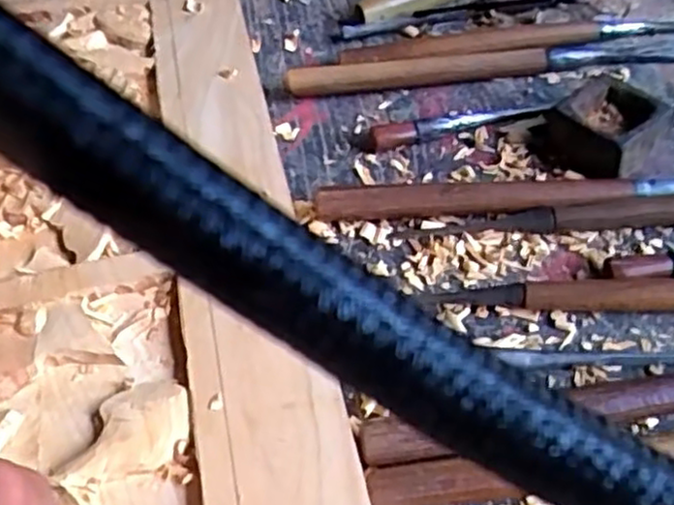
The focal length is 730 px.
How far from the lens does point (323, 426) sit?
0.796 ft

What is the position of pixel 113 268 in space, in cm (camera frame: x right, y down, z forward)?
(-9.1, 0.7, 30.0)

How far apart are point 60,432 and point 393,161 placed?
229 millimetres

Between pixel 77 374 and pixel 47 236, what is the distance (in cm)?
7.8

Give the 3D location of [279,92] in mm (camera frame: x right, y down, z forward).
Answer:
(-36, -101, 462)

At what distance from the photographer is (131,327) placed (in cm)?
28.7

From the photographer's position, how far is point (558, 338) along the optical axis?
323 millimetres

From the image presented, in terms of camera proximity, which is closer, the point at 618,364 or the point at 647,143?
the point at 618,364

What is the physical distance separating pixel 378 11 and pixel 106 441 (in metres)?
0.341

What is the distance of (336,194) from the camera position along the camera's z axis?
1.218ft

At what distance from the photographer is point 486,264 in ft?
1.151

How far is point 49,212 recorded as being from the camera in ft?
1.074

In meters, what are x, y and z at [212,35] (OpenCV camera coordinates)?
(-0.070, -0.123, 0.412)

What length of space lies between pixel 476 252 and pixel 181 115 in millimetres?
161

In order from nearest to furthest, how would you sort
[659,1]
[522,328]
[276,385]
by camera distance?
[276,385] → [522,328] → [659,1]

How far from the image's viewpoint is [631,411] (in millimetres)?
284

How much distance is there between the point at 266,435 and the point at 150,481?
1.66 inches

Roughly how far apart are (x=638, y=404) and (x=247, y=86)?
0.769ft

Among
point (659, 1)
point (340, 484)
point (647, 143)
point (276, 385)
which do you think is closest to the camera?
point (340, 484)

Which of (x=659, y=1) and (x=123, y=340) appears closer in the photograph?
(x=123, y=340)

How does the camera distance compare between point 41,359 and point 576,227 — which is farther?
point 576,227

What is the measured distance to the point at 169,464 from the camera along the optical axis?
0.246 metres

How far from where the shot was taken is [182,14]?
0.423 meters
